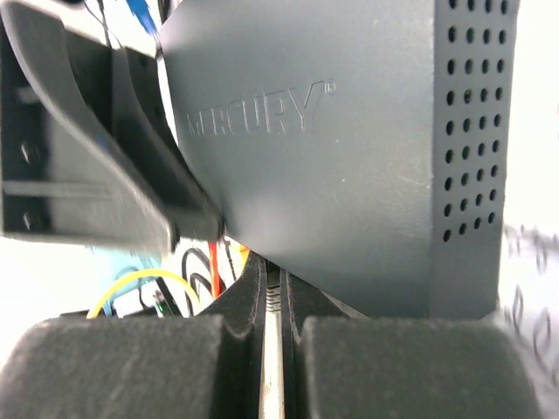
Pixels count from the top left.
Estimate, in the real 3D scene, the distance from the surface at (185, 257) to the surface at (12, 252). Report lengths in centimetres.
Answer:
51.6
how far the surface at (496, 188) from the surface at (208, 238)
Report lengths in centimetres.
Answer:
10.9
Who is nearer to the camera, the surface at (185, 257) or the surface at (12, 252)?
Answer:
surface at (185, 257)
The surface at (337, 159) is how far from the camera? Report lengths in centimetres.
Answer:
8.3
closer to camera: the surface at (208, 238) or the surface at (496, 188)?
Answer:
surface at (496, 188)
